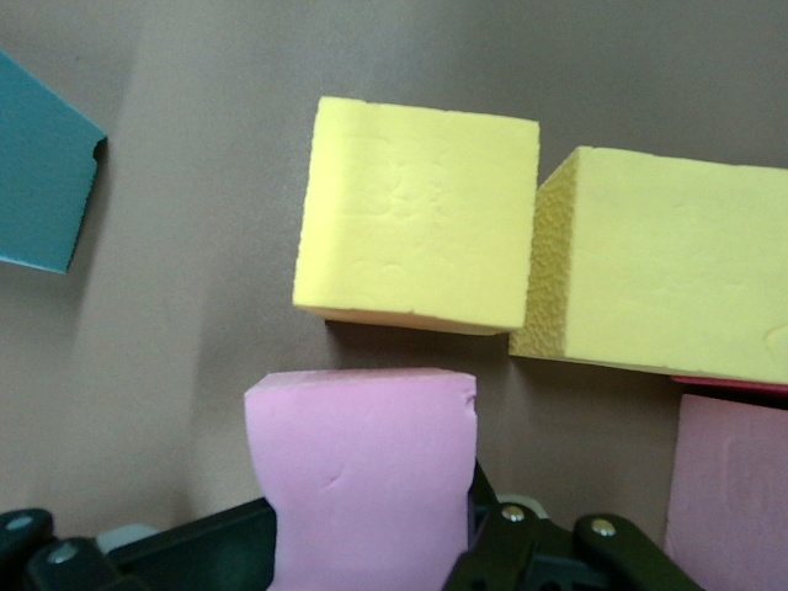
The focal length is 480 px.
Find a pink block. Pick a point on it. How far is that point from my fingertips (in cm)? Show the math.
Where the fingertips would meet: pixel (367, 481), depth ≈ 16.4 cm
Pink block: pixel (365, 452), depth ≈ 11.7 cm
Ahead = object depth - fingertip depth = 11.7 - 16.4 = -4.7 cm
Right of the fingertips ≈ 0.2 cm
Down from the fingertips ≈ -2.5 cm
Total distance = sqrt(ahead^2 + right^2 + down^2) = sqrt((-4.7)^2 + 0.2^2 + (-2.5)^2) = 5.3 cm
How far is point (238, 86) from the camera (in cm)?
19.5
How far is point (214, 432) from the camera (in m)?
0.18
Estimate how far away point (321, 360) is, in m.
0.18
